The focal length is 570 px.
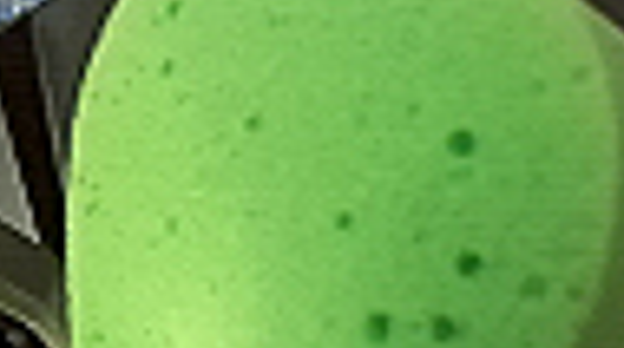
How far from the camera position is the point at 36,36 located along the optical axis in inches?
17.05

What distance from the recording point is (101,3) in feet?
1.33

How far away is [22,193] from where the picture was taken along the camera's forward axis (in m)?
0.41

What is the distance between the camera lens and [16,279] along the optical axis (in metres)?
0.21

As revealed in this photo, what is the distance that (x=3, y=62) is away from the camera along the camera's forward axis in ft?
1.35

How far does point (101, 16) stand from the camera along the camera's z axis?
0.41 m

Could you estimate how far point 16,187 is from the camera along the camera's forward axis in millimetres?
409

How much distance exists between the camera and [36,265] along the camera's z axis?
21.6 cm

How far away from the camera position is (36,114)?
1.395 feet
